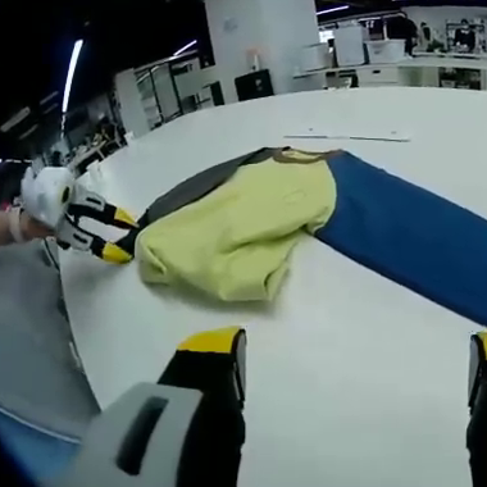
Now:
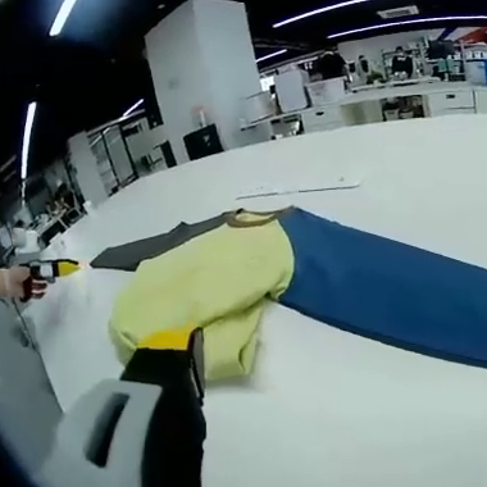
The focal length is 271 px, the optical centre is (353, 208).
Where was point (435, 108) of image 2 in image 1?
out of view
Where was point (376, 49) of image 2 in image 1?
[440, 18]
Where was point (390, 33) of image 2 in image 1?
[456, 5]
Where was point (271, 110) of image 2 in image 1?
[327, 62]
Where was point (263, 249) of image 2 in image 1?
[306, 185]
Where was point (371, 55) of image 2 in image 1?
[434, 24]
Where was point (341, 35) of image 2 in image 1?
out of view
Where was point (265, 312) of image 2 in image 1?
[299, 243]
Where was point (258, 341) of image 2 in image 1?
[286, 269]
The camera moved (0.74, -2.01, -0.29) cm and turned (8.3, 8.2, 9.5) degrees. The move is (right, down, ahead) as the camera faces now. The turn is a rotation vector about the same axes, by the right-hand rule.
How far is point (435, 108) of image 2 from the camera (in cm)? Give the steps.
Same point in image 1: out of view, so can't triangulate
Depth by eye: about 210.5 cm
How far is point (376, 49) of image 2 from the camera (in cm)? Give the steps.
Same point in image 1: (440, 18)
Lens distortion: too large to triangulate
Depth by eye: about 577.0 cm
